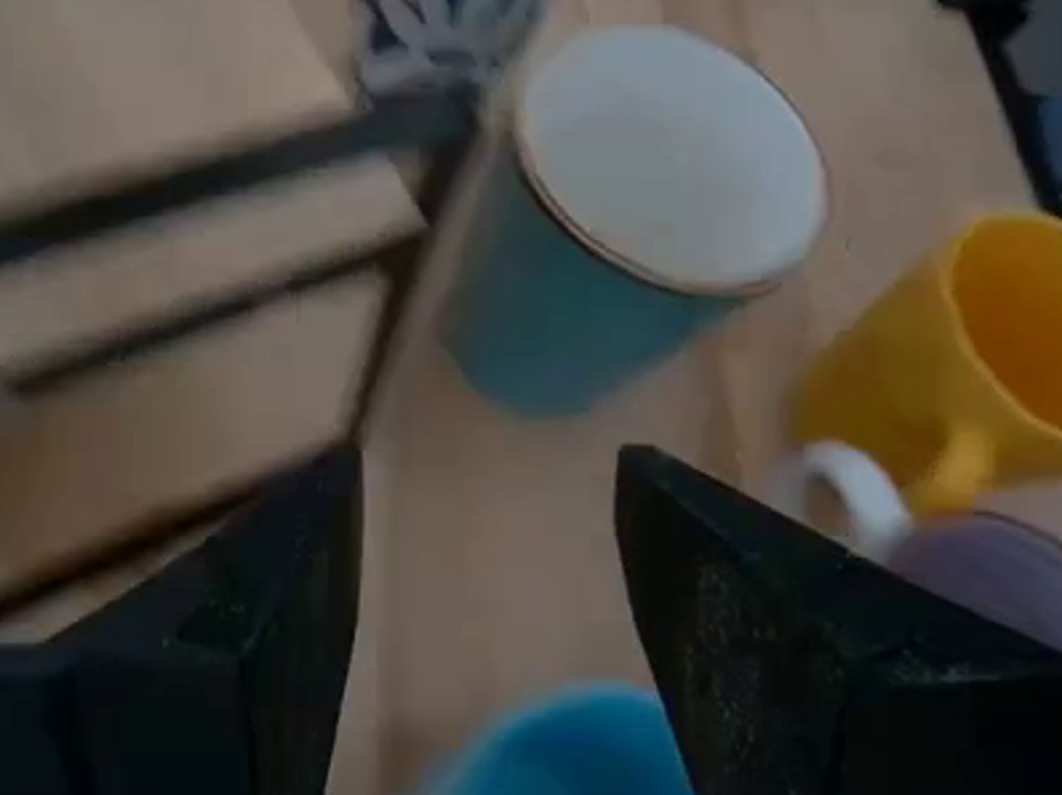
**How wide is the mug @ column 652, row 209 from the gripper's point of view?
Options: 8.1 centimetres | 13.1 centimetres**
8.1 centimetres

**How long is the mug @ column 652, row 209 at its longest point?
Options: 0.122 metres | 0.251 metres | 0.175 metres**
0.122 metres

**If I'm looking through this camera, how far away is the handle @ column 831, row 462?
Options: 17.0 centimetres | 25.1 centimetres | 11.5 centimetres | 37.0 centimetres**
25.1 centimetres

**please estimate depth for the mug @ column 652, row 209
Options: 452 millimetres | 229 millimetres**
229 millimetres

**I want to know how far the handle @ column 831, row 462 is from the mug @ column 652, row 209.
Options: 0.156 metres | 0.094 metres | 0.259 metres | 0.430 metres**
0.094 metres

